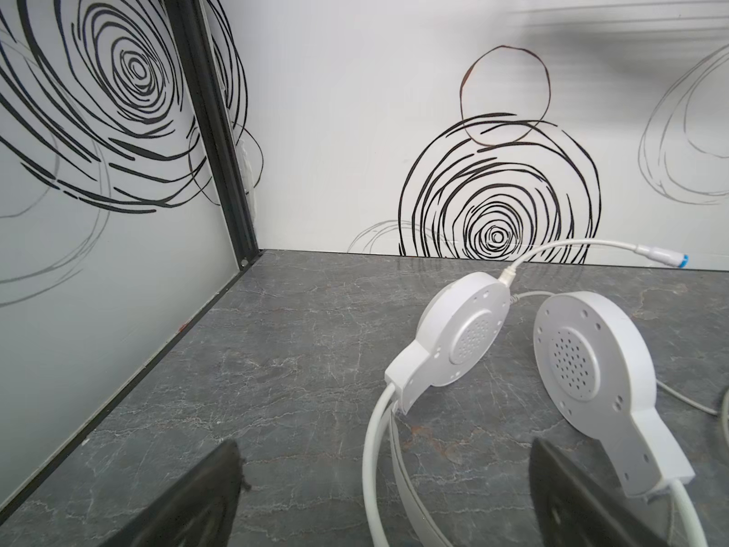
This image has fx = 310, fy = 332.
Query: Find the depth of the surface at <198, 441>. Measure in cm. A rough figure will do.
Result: About 25 cm.
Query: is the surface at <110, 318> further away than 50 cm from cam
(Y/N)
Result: N.
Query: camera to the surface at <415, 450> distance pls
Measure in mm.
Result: About 226 mm.
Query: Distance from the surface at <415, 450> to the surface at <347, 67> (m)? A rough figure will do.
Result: About 0.45 m.
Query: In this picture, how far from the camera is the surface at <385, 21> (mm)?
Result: About 402 mm.
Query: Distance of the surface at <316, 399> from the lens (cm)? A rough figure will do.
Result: About 27 cm.
